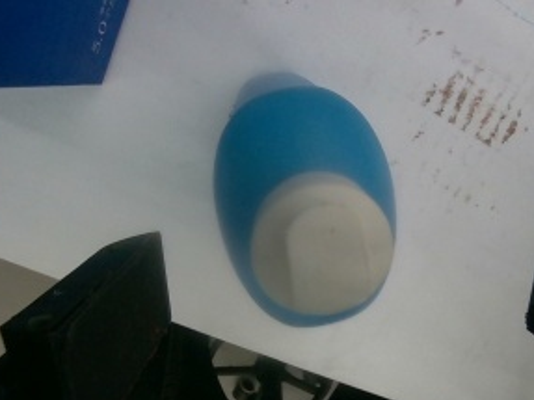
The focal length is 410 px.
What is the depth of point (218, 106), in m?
0.256
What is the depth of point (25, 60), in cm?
15.2
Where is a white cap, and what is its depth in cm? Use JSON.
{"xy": [322, 235], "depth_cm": 7.9}
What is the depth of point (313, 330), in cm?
31.8
